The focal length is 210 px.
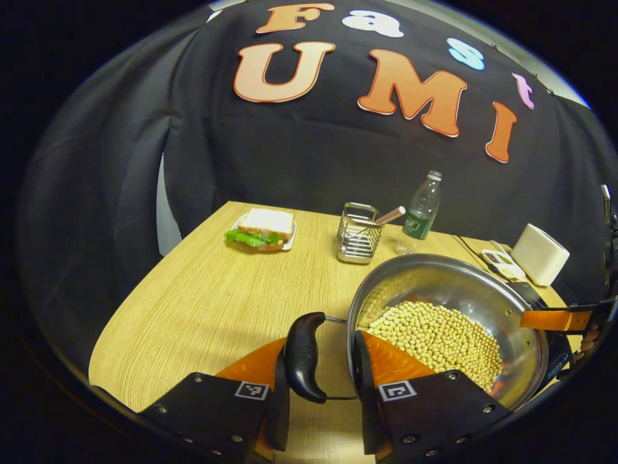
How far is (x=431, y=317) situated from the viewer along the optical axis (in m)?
0.201

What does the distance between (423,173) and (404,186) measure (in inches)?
3.44

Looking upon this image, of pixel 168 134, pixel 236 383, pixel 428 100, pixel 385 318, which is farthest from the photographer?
pixel 168 134

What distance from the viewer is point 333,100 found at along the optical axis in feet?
1.660

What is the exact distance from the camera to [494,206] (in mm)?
589

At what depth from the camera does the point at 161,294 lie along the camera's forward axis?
0.797 ft

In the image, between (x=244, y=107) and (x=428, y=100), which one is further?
(x=244, y=107)

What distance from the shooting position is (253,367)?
86mm

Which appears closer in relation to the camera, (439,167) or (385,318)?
(385,318)

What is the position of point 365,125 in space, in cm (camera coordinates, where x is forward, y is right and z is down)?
(53.5, 16.6, -36.9)

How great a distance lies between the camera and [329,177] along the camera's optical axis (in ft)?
2.117

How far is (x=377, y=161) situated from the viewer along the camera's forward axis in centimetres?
59.0

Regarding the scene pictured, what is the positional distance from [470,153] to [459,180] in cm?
12.8

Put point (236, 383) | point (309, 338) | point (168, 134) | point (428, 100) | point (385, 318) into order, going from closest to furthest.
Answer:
point (236, 383) < point (309, 338) < point (385, 318) < point (428, 100) < point (168, 134)

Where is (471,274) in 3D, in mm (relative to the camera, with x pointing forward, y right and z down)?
(216, 226, 67)

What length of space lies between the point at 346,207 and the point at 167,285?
0.384 m

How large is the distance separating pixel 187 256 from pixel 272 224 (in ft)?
0.602

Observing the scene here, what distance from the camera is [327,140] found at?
579mm

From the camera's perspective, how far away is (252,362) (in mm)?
91

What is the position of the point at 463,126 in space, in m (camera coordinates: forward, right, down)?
(0.459, 0.515, -0.415)

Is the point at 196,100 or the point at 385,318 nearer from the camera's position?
the point at 385,318

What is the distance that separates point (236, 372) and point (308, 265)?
30.2 centimetres

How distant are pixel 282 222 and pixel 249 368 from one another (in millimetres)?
357
